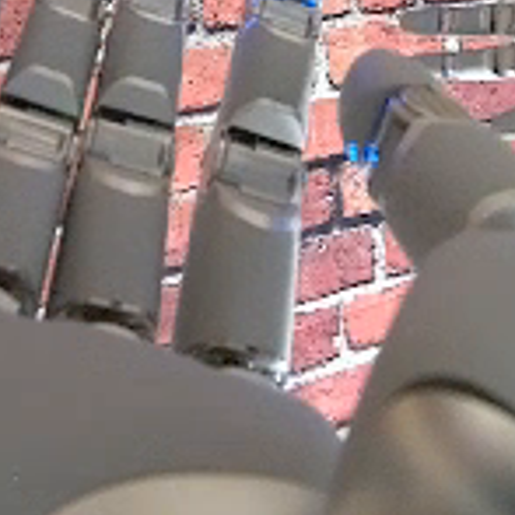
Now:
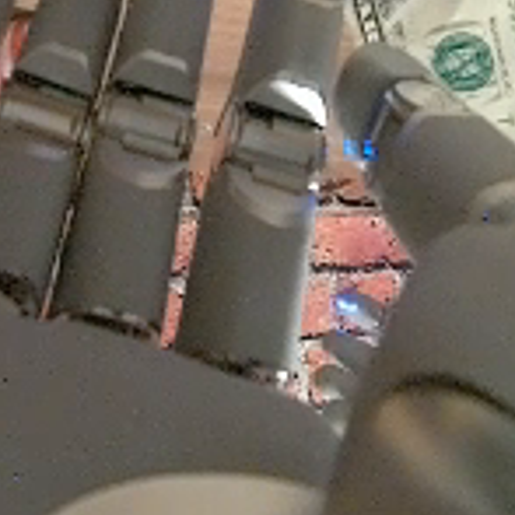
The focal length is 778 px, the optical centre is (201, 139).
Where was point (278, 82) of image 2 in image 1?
moved
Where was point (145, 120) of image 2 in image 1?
moved
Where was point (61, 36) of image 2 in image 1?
moved
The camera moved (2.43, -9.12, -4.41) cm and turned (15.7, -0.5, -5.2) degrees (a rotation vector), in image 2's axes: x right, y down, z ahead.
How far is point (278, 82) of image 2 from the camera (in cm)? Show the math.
Same point in image 1: it moved, so can't triangulate
Depth ≈ 10.7 cm
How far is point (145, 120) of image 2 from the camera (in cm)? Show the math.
Same point in image 1: it moved, so can't triangulate
Depth ≈ 10.7 cm
